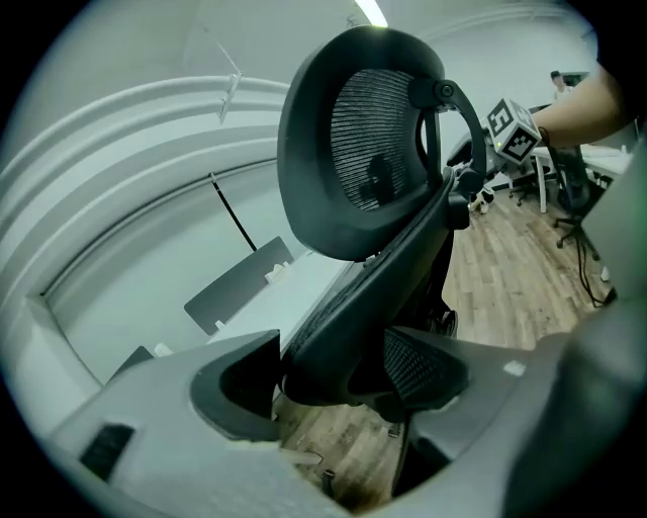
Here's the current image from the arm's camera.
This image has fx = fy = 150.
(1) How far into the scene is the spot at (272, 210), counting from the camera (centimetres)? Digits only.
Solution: 145.0
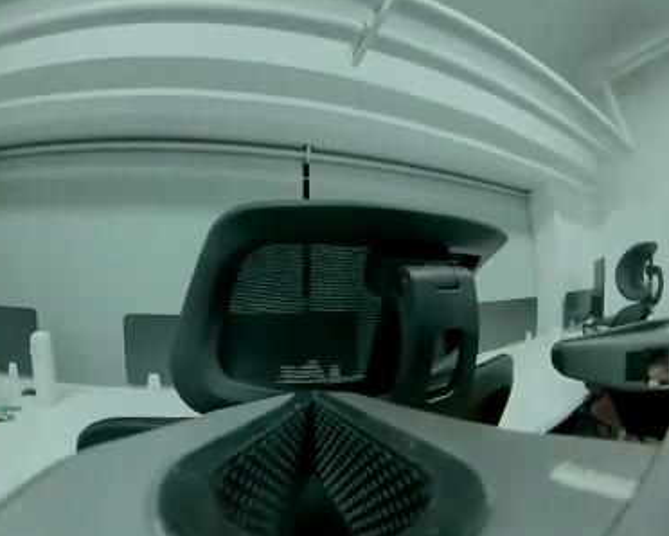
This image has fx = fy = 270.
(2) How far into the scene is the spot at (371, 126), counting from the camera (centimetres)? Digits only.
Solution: 122.4
